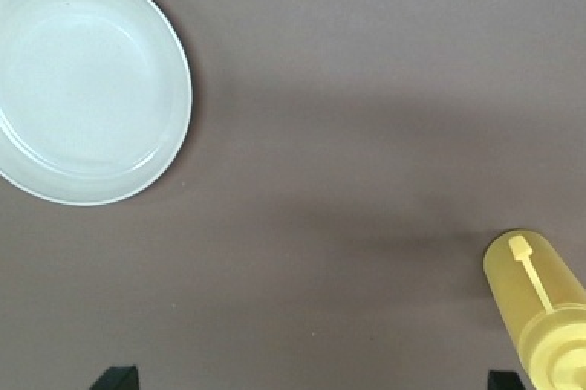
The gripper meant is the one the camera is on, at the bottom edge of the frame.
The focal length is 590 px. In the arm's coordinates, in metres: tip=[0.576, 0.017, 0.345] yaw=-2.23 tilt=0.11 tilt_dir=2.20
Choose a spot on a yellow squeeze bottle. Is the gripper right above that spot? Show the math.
Yellow squeeze bottle: pixel (569, 346)
Spot straight below the gripper: (353, 147)
Gap right in the image ≈ 0.138 m
Gap up in the image ≈ -0.095 m
Image right, in the arm's axes = (cos(yaw), sin(yaw)) = (cos(-2.23), sin(-2.23)) = (-0.612, -0.790)
Image up, in the arm's axes = (-sin(yaw), cos(yaw)) = (0.790, -0.612)
Move = gap right × image right + gap up × image up = 0.138 × (-0.612, -0.790) + (-0.095) × (0.790, -0.612) = (-0.160, -0.051) m
Target = tip + move = (0.576, 0.017) + (-0.160, -0.051) = (0.416, -0.034) m
Length of the move = √((-0.160)² + (-0.051)²) = 0.168 m
Lined up (within 0.02 m)? 0.168 ≥ 0.02, so no
